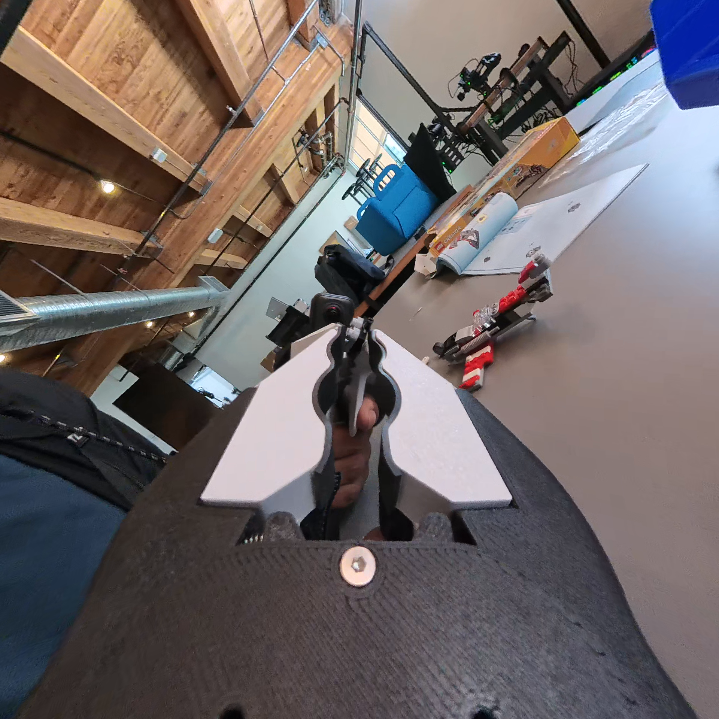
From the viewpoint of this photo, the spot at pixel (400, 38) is 3.474 meters away.
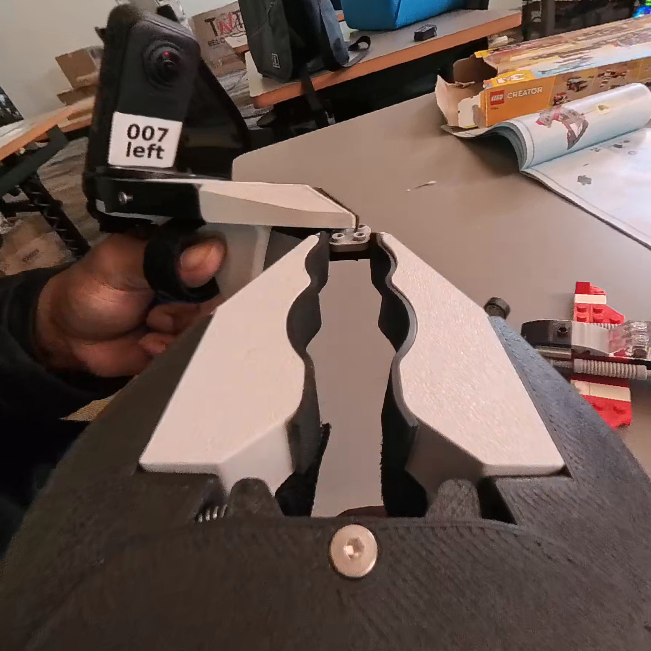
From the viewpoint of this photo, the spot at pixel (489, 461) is 0.067 meters away.
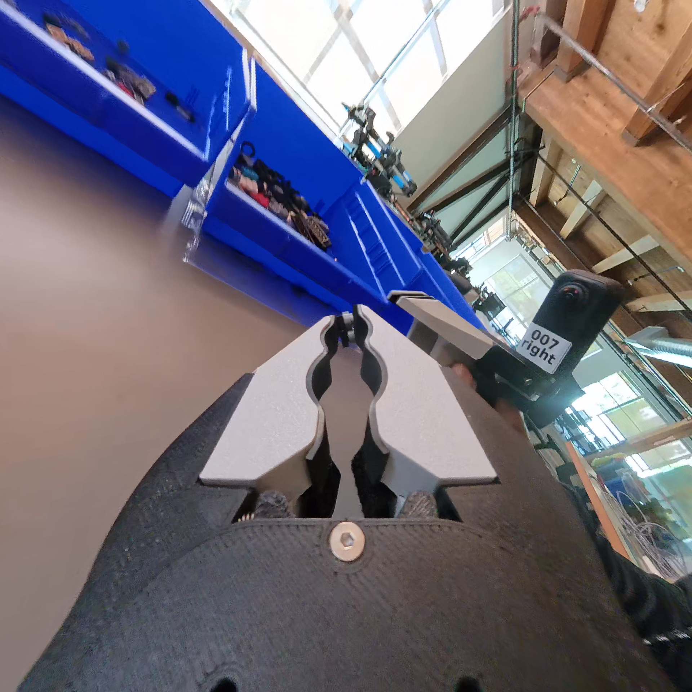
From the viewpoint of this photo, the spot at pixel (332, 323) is 0.121 meters away.
